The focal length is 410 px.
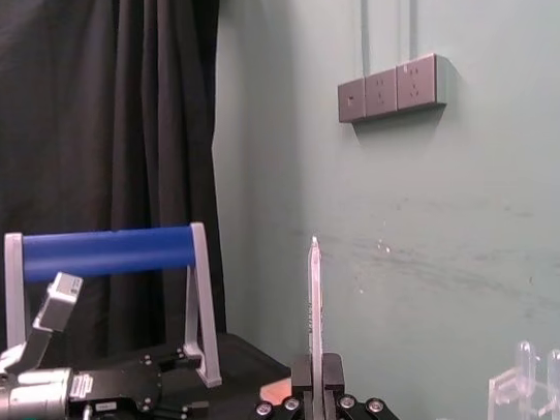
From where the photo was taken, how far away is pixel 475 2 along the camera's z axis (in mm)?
691

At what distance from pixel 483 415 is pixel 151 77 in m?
1.091

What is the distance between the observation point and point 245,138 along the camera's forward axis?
1399 millimetres

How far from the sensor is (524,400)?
1.001 feet

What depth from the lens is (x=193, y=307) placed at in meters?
0.784

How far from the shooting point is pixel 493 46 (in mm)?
669

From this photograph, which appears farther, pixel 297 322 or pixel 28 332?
pixel 297 322

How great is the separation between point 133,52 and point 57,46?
0.788ft

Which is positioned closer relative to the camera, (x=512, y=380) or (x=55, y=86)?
(x=512, y=380)

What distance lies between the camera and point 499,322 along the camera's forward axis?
680 mm

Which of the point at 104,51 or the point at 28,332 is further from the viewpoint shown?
the point at 104,51

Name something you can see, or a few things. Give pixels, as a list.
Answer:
- thermometer [314, 295]

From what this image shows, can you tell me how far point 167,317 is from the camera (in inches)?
41.75

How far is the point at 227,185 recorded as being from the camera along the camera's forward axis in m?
1.525

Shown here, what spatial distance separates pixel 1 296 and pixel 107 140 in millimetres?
551

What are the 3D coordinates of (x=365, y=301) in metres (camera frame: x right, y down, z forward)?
(0.202, 0.217, 0.955)

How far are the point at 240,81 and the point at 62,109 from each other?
1.830 ft

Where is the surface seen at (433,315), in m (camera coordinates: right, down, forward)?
(0.305, 0.209, 0.794)
